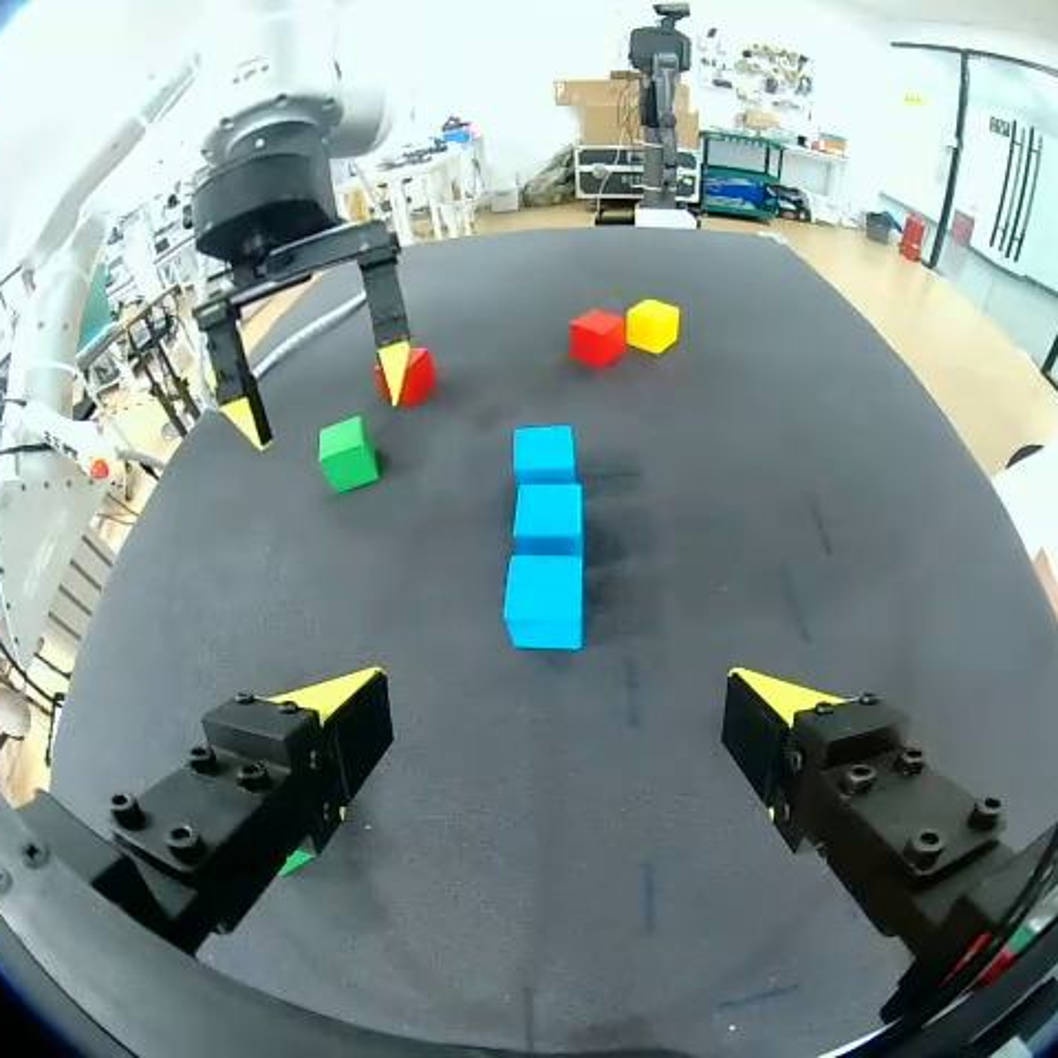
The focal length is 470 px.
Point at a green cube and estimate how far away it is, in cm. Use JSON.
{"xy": [347, 450], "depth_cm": 24.5}
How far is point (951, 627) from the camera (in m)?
0.18
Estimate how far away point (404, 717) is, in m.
0.18
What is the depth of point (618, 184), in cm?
286.5
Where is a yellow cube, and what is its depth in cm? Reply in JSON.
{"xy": [655, 320], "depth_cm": 32.6}
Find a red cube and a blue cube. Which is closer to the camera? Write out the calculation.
Red cube: pixel (596, 336), depth ≈ 31.8 cm
Blue cube: pixel (543, 583), depth ≈ 18.4 cm
Comparison: 18.4 < 31.8
Closer: blue cube
